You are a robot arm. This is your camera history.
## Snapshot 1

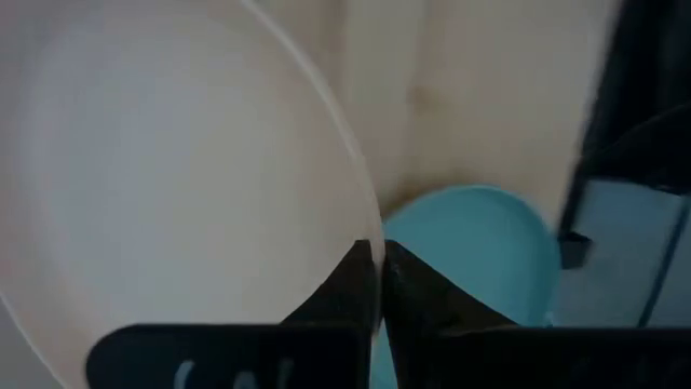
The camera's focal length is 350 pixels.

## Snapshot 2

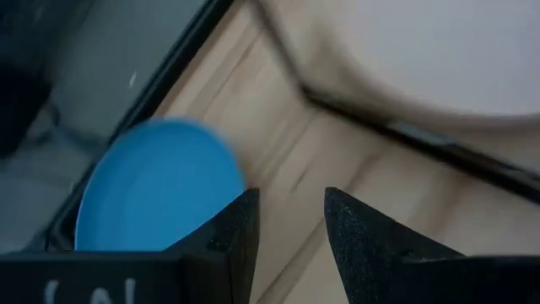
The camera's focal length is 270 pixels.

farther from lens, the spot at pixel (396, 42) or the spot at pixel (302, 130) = spot at pixel (302, 130)
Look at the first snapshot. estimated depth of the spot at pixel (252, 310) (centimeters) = 14
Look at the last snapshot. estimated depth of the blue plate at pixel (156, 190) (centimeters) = 30
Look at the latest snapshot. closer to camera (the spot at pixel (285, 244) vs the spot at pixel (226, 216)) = spot at pixel (226, 216)
